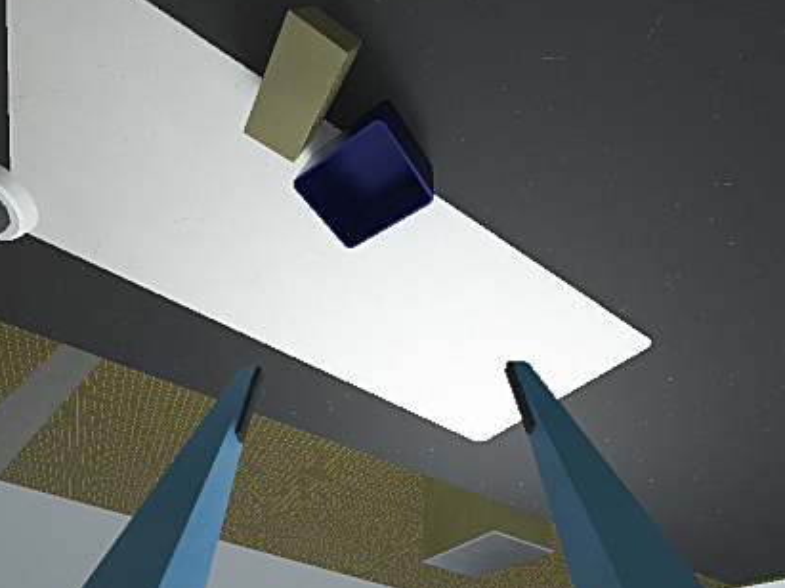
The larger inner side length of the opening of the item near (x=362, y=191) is 8.5cm.
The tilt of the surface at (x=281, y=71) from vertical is 90 degrees.
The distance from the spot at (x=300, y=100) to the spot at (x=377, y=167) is 10.3cm.
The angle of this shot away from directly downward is 40 degrees.
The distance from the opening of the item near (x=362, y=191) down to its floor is 5.8cm.
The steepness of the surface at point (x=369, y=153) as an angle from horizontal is 0 degrees.
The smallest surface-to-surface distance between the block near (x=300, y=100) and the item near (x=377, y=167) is 1.0cm.
